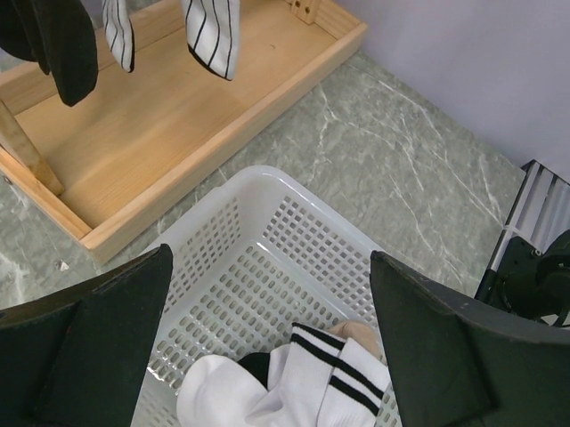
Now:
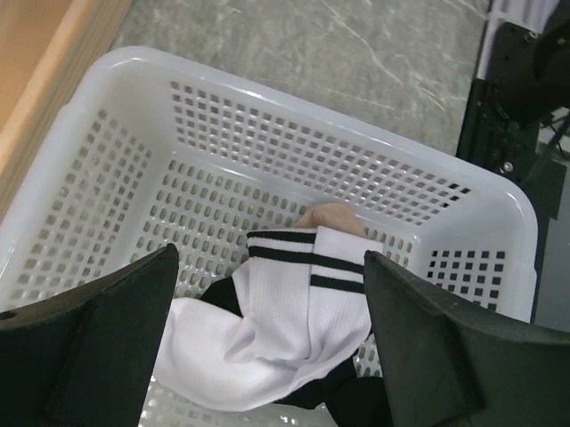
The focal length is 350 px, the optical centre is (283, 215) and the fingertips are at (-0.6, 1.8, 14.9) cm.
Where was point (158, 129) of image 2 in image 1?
[254, 221]
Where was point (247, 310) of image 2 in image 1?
[275, 384]
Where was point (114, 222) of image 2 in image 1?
[196, 276]
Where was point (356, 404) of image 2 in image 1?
out of view
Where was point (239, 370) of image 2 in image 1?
out of view
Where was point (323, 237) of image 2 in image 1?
[350, 347]
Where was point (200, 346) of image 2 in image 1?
[226, 403]
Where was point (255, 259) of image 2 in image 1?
[295, 344]
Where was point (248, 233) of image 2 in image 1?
[293, 323]
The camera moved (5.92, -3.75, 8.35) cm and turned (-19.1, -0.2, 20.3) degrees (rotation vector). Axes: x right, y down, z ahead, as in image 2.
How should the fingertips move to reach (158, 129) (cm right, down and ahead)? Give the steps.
Same point in image 1: (254, 221)
Lens distortion: small
Without the rotation = (254, 221) rotated by (19.1, 0.2, -20.3) degrees = (237, 113)
Parallax in x = 237 - 158 = 79 px
Pixels from centre = 237 - 283 = -46 px
Depth = (focal length · move right - pixels from centre · move ahead) / parallax = (350 · 5.92 - (-46) · 8.35) / 79 = (2072 - (-384.1)) / 79 = 2456.1 / 79 = 31.1 cm
Right of the camera ≈ -11.2 cm
Down from the camera ≈ -7.7 cm
From the fingertips = (right, down, depth) - fingertips = (-11.2, -7.7, 31.1) - (-0.6, 1.8, 14.9) = (-10.6, -9.5, 16.2) cm
Between the fingers? no
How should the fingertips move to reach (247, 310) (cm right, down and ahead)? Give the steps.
Same point in image 1: (275, 384)
Lens distortion: small
Without the rotation = (275, 384) rotated by (19.1, 0.2, -20.3) degrees = (311, 251)
Parallax in x = 311 - 247 = 64 px
Pixels from centre = 311 - 283 = 28 px
Depth = (focal length · move right - pixels from centre · move ahead) / parallax = (350 · 5.92 - 28 · 8.35) / 64 = (2072 - 233.8) / 64 = 1838.2 / 64 = 28.7 cm
Right of the camera = (x - centre x) · depth / focal length = (247 - 283) · 28.7 / 350 = -3.0 cm
Down from the camera = (y - centre y) · depth / focal length = (310 - 215) · 28.7 / 350 = 7.8 cm
From the fingertips = (right, down, depth) - fingertips = (-3.0, 7.8, 28.7) - (-0.6, 1.8, 14.9) = (-2.4, 6.0, 13.8) cm
Between the fingers? no
